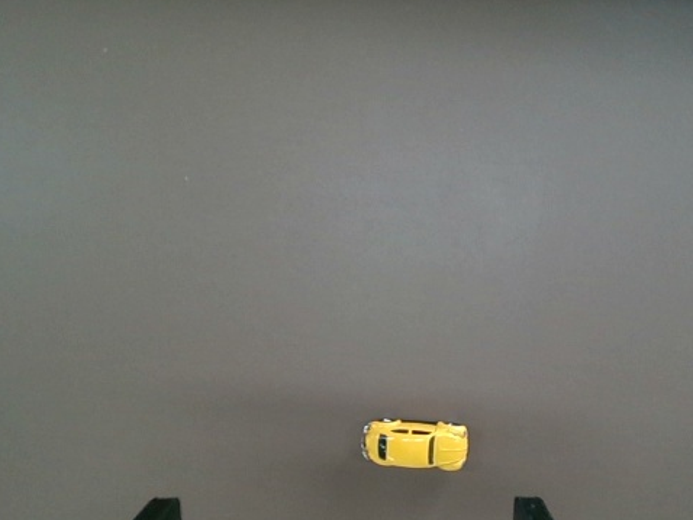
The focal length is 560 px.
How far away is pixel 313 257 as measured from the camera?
0.606 m

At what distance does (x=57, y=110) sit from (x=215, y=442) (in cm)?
40.7

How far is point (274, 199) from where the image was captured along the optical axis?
24.18 inches

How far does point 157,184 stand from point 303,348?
0.240m

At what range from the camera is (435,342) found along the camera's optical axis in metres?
0.584

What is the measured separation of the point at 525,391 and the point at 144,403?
1.365 ft

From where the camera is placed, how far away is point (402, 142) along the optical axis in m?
0.595

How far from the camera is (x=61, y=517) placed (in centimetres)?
63.8

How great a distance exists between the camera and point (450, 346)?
58.2 centimetres

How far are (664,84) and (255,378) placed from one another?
52.4cm

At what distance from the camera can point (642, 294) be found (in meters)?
0.554

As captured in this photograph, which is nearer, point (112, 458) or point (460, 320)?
point (460, 320)

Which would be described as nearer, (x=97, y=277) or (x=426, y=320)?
(x=426, y=320)

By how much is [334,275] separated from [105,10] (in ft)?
1.265

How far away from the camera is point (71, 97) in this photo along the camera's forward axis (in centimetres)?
65.1

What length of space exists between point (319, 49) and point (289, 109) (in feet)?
0.230

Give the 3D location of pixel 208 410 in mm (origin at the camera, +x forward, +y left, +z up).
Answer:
(618, 152, -166)

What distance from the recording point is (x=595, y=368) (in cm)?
55.8

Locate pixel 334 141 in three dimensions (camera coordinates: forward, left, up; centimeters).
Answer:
(60.6, 1.2, 12.5)

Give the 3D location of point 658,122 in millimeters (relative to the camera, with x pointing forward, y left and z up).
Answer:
(557, -317, 140)
